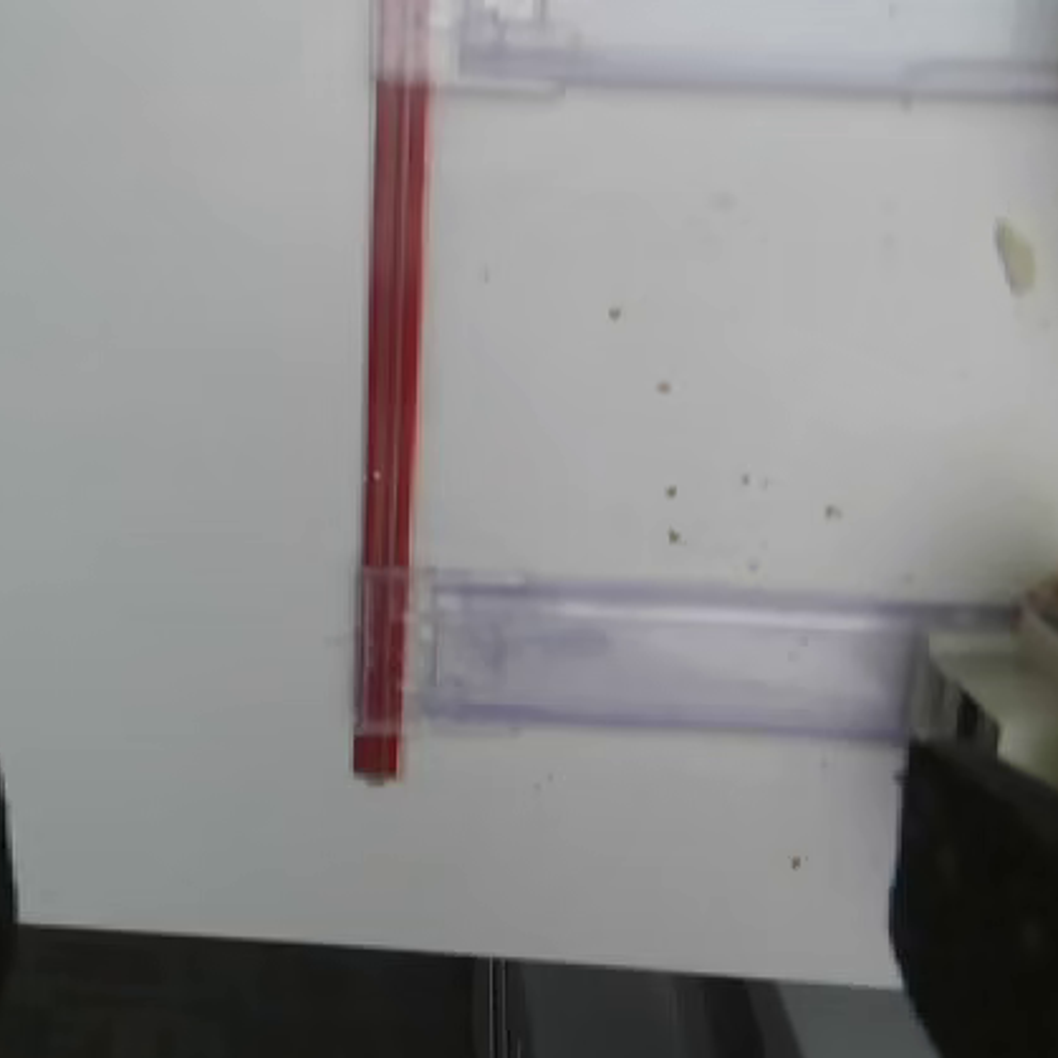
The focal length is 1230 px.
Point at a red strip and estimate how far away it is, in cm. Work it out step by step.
Pixel: (402, 99)
Edge pixels: (379, 779), (403, 80)
Size in the image = sqrt((403 - 379)^2 + (779 - 80)^2) = 699 px
Physical size ≈ 15.1 cm
Distance = focal length * physical size / size in the image = 1230 * 15.1 / 699 = 26.6 cm
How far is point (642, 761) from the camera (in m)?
0.283
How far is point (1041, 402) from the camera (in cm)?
25.5
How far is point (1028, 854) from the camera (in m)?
0.096
